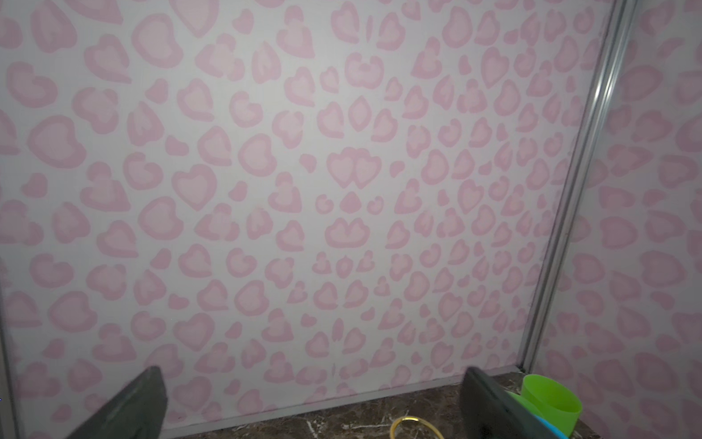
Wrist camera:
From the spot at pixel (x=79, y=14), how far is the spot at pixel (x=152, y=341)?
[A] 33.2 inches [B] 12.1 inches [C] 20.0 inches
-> [C]
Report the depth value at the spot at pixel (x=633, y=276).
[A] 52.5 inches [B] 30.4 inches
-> [B]
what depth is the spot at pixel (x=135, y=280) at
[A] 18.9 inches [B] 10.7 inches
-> [A]
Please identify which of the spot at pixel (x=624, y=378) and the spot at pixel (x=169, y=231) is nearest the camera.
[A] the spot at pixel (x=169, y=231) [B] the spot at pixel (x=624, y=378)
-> [A]
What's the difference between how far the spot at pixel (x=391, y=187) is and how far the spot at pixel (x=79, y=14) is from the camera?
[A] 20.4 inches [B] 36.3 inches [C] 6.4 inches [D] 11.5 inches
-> [D]
